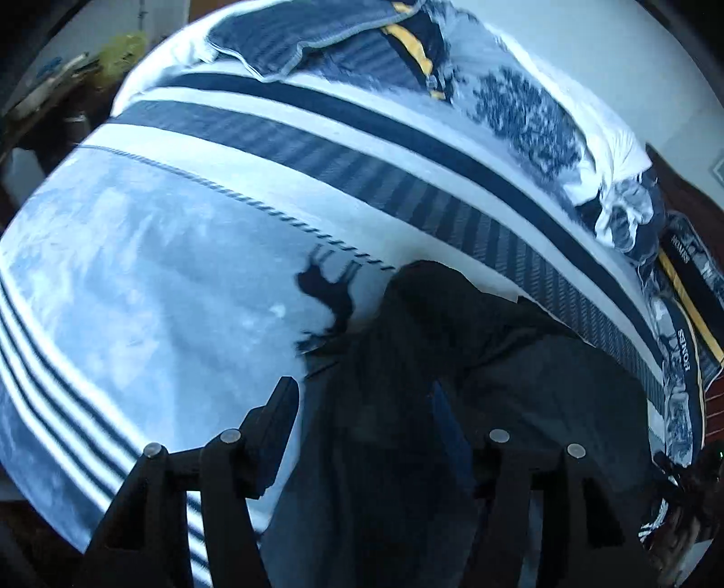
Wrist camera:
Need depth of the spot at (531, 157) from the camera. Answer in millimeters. ~529 mm
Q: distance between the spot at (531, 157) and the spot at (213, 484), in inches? ~31.4 in
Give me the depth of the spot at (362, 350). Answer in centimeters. ~19.0 cm
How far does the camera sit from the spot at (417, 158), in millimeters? ~371 mm
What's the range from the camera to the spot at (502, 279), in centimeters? ~31.1 cm
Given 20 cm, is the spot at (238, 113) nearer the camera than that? nope
